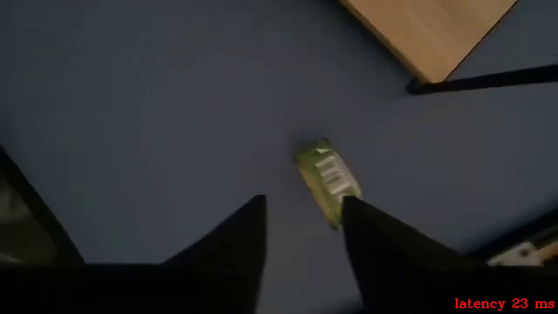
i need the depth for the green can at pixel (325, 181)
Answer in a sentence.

Along the camera's viewing axis, the green can at pixel (325, 181) is 22.2 cm out.

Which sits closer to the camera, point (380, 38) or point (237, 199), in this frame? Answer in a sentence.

Of point (380, 38) and point (237, 199), the shallower in depth is point (380, 38).

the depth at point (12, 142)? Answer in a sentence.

The estimated depth of point (12, 142) from the camera is 28.7 cm.

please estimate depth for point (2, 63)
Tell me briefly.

The camera's distance to point (2, 63) comes out to 27.6 cm.

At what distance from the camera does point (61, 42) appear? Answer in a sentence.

Relative to the camera, point (61, 42) sits at a depth of 27.5 cm.

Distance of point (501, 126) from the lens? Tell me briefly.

Point (501, 126) is at a depth of 29.8 cm.

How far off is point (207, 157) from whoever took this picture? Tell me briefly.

Looking through the camera, point (207, 157) is about 29.5 cm away.

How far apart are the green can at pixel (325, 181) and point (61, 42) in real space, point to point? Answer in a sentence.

The 3D distance between the green can at pixel (325, 181) and point (61, 42) comes to 28.8 cm.

